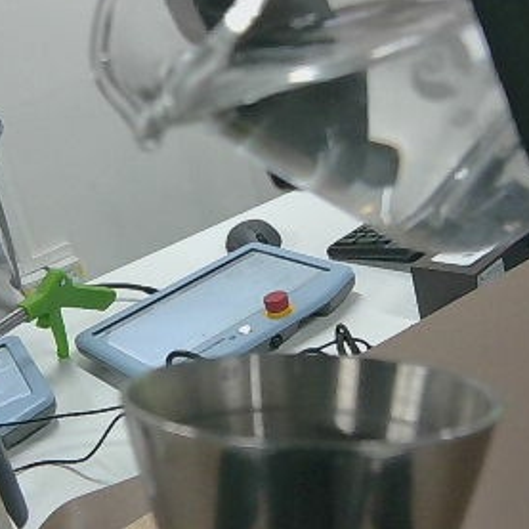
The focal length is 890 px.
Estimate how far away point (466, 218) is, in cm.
15.4
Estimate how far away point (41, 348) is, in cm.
116.4
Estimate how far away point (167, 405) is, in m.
0.21
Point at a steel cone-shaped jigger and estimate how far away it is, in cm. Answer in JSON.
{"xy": [308, 478], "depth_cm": 13.9}
